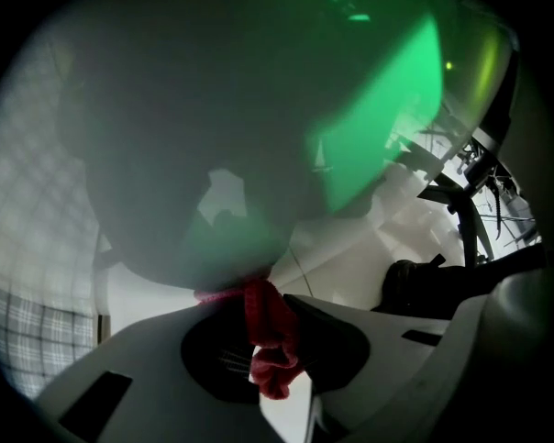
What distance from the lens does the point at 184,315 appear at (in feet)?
0.19

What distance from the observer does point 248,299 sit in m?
0.08

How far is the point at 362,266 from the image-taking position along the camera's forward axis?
10.90 inches

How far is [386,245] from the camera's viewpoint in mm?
301

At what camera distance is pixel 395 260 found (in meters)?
0.28

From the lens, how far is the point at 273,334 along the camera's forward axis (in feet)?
0.25
